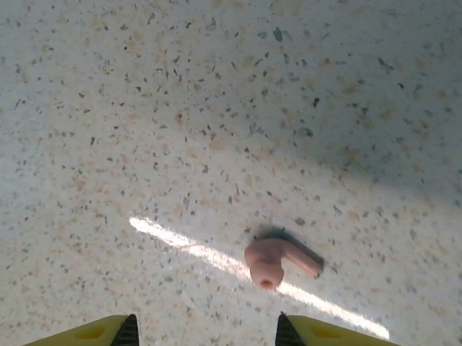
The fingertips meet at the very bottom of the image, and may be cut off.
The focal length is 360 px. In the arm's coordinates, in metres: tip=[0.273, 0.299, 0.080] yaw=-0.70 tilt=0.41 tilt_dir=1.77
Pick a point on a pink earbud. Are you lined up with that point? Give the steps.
Pink earbud: pixel (275, 261)
Where the gripper would land: (255, 251)
Gap right in the image ≈ 0.009 m
Gap up in the image ≈ -0.003 m
Image right, in the arm's axes = (cos(yaw), sin(yaw)) = (cos(-0.70), sin(-0.70)) = (0.765, -0.644)
Image up, in the arm's axes = (-sin(yaw), cos(yaw)) = (0.644, 0.765)
Move = gap right × image right + gap up × image up = 0.009 × (0.765, -0.644) + (-0.003) × (0.644, 0.765) = (0.005, -0.008) m
Target = tip + move = (0.273, 0.299) + (0.005, -0.008) = (0.278, 0.291) m
Length of the move = √(0.005² + (-0.008)²) = 0.009 m
Lined up (within 0.02 m)? 0.009 < 0.02, so yes
